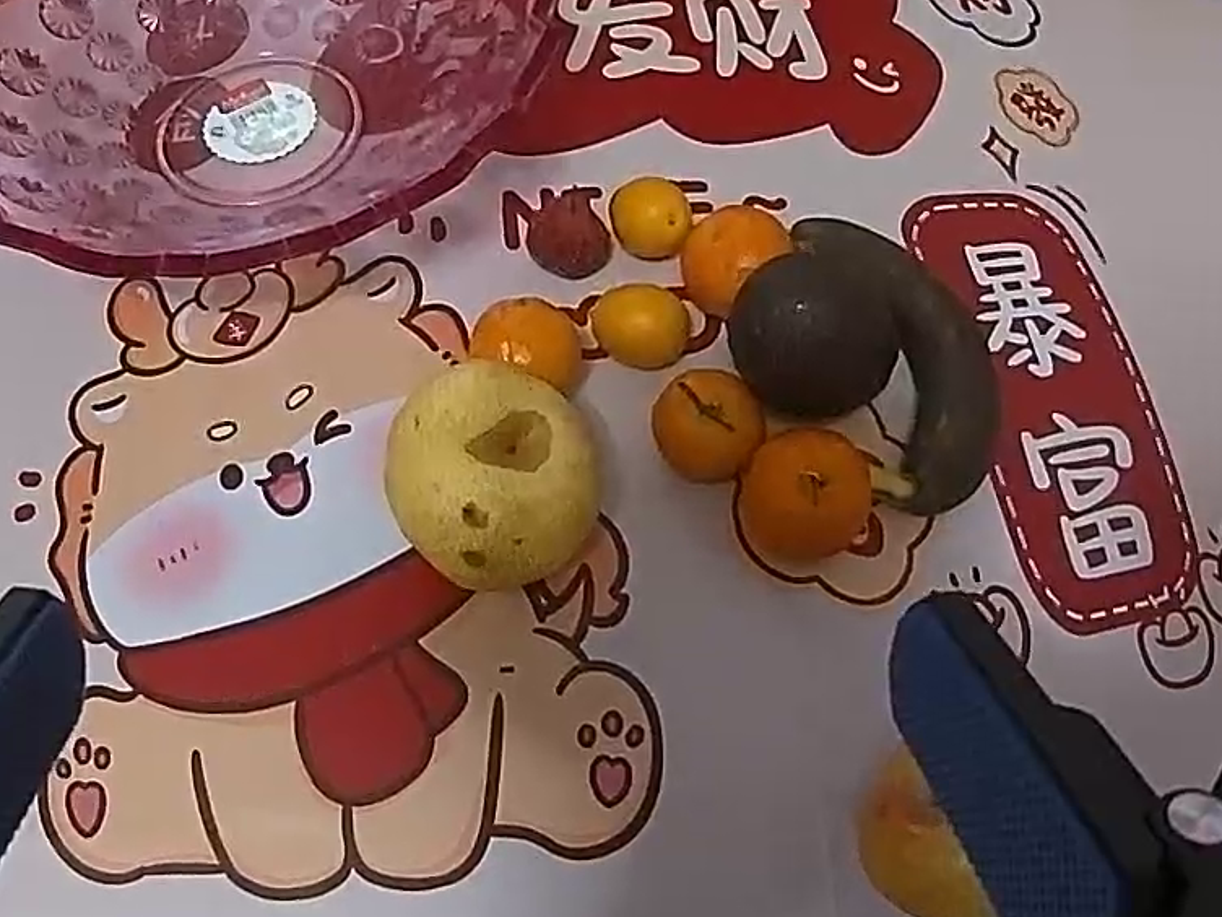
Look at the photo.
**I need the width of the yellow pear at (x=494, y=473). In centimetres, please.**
Approx. 7 centimetres.

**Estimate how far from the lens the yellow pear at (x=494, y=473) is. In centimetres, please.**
Approx. 29 centimetres.

